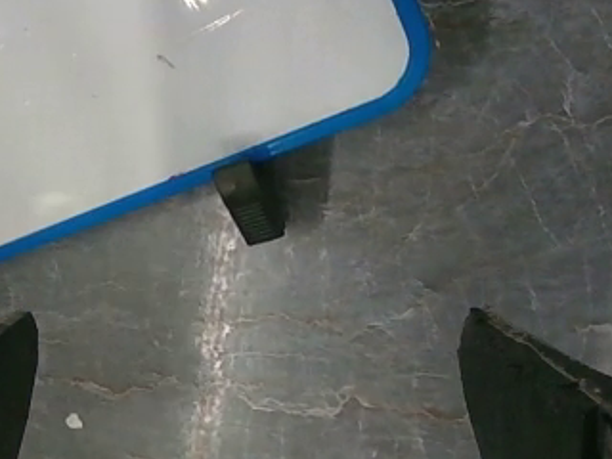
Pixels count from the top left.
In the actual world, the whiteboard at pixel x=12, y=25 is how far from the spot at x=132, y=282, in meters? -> 0.105 meters
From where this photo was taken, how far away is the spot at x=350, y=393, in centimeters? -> 26.0 centimeters
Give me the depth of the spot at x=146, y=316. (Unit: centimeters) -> 27.8 centimeters
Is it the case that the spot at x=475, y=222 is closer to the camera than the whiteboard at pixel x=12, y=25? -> No
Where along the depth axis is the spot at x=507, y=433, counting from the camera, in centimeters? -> 12.5 centimeters
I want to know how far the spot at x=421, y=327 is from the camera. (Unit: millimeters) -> 252 millimeters
